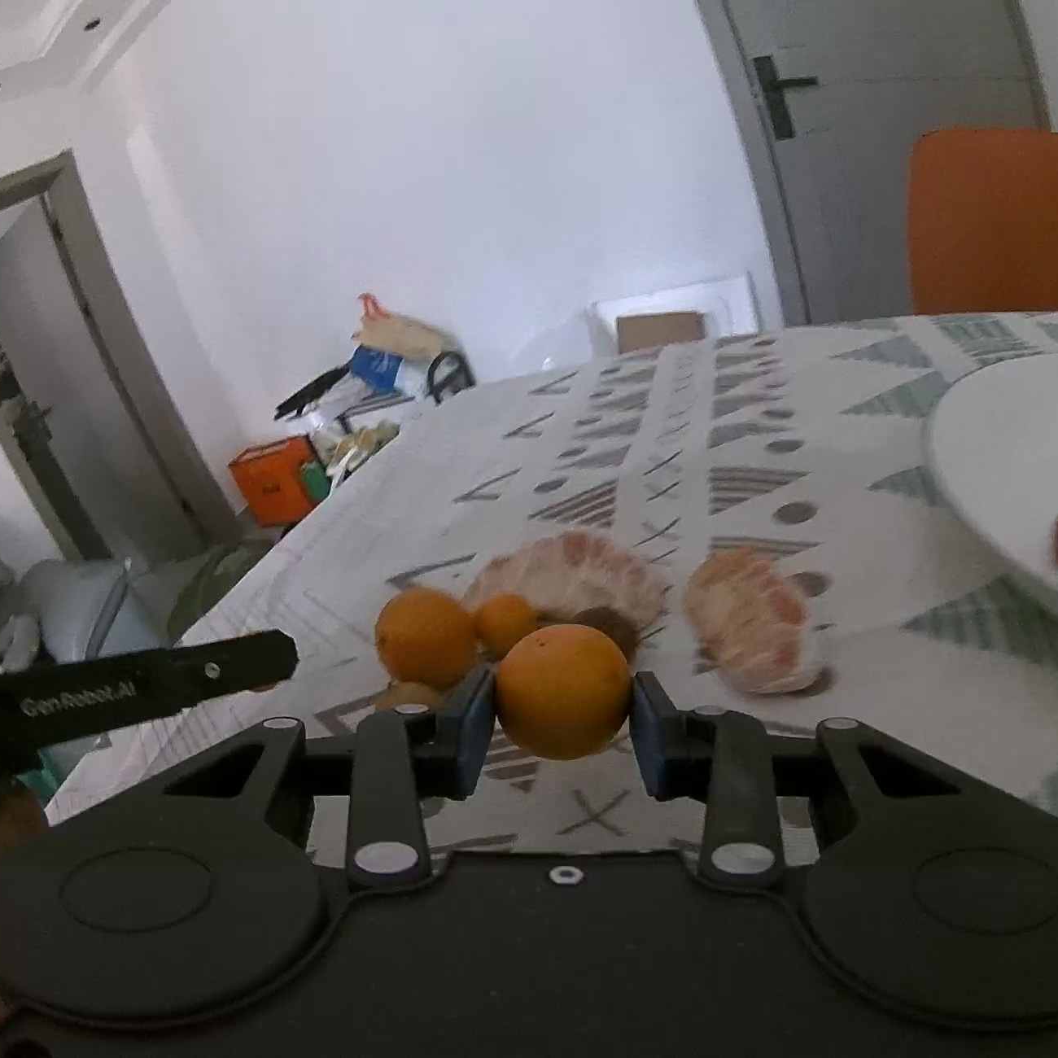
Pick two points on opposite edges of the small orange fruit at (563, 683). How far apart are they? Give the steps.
Physical size ≈ 3.0 cm
Edge pixels: (563, 625), (563, 759)
Size in the image = 759 - 625 = 134 px
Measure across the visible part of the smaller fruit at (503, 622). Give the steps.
Physical size ≈ 2.4 cm
Edge pixels: (481, 640), (528, 602)
Size in the image = √((528 - 481)² + (640 - 602)²) = 60 px
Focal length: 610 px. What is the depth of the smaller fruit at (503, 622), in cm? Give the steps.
Depth = focal length × physical size / size in the image = 610 × 2.4 / 60 = 24.4 cm
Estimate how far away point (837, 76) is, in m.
1.080
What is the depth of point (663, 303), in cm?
161.1
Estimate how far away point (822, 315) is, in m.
1.489
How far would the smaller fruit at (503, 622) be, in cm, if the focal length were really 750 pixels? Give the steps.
Depth = focal length × physical size / size in the image = 750 × 2.4 / 60 = 30.0 cm
